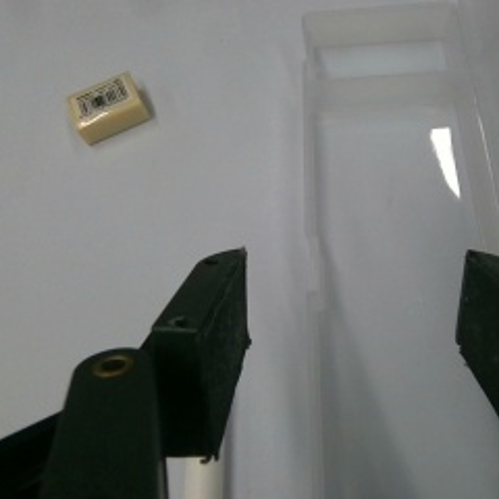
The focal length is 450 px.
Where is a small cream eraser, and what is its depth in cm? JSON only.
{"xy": [113, 107], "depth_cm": 20.8}
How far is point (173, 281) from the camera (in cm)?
18.5
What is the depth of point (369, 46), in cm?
22.7
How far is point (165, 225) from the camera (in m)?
0.20
